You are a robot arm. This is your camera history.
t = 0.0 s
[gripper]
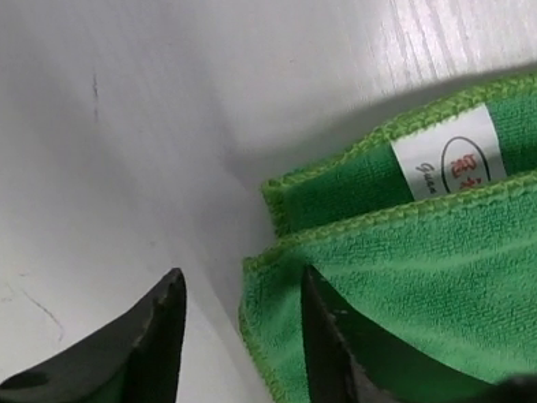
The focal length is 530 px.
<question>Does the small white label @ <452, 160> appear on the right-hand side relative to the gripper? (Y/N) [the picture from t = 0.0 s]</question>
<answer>Y</answer>
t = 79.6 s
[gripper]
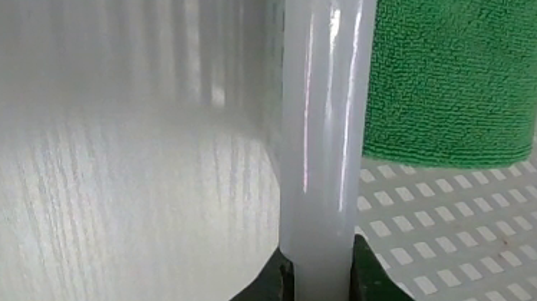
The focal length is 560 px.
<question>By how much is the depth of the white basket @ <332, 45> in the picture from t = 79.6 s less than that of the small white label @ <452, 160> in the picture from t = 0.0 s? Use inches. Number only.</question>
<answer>1.6</answer>
